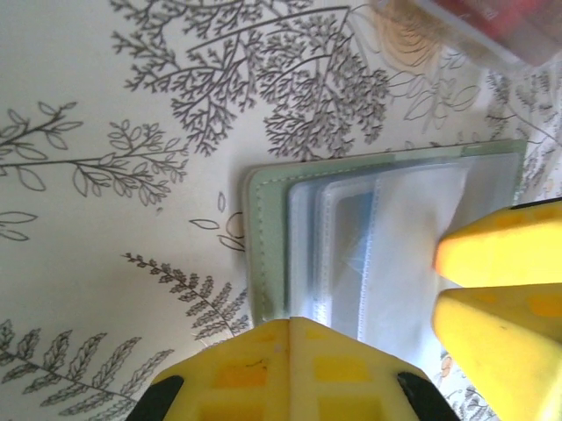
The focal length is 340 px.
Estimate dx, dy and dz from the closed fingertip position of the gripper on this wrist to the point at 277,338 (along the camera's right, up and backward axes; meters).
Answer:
(-0.003, 0.005, 0.015)

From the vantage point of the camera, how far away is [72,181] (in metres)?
0.07

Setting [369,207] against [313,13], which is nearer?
[313,13]

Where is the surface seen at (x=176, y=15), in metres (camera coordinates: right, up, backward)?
(-0.022, 0.041, -0.070)

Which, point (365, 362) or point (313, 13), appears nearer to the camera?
point (365, 362)

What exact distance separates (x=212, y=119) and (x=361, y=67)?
0.05m

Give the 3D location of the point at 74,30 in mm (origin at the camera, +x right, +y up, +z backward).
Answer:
(-38, 33, -61)

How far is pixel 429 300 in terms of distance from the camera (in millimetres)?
150

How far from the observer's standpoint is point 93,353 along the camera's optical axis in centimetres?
7.6

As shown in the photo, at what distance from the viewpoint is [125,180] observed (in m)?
0.07

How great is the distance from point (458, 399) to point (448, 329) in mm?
150

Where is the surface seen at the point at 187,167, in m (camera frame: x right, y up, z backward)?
(-0.022, 0.010, -0.079)

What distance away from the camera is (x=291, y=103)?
0.299 ft

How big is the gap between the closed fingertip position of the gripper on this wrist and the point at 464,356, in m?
0.05

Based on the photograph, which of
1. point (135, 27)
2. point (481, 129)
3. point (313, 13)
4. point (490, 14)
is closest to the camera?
point (135, 27)

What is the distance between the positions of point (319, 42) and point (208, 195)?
0.05 m

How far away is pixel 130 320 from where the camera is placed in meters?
0.08

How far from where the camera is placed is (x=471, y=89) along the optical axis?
0.14 m

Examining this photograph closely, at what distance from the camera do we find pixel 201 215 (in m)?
0.08

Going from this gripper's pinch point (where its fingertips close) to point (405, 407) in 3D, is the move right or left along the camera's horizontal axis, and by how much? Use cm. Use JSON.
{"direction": "right", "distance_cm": 1.7}

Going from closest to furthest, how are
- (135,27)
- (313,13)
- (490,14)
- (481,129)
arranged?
(135,27), (313,13), (490,14), (481,129)

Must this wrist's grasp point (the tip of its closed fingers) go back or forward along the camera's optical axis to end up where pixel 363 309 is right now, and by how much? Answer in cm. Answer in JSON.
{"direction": "forward", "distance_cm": 2.8}

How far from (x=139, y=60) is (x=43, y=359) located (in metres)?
0.07

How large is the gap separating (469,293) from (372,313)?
0.124ft

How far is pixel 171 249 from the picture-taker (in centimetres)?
8.1

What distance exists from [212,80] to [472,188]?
12.9 centimetres

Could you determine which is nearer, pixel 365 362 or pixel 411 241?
pixel 365 362
